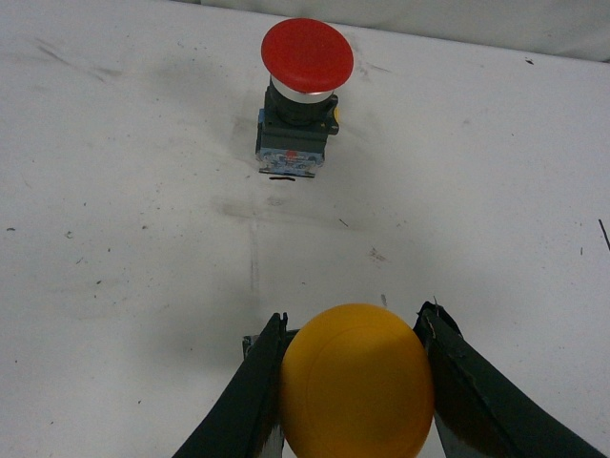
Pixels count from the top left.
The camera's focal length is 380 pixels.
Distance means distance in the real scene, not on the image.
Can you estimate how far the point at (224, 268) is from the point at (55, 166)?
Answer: Looks like 106 mm.
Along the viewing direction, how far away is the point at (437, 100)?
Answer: Its depth is about 263 mm.
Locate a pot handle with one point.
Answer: I can't spot any pot handle.
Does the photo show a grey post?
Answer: No
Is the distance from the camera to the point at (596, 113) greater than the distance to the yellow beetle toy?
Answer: This photo doesn't show any yellow beetle toy.
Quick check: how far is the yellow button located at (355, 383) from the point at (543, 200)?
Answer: 226 mm
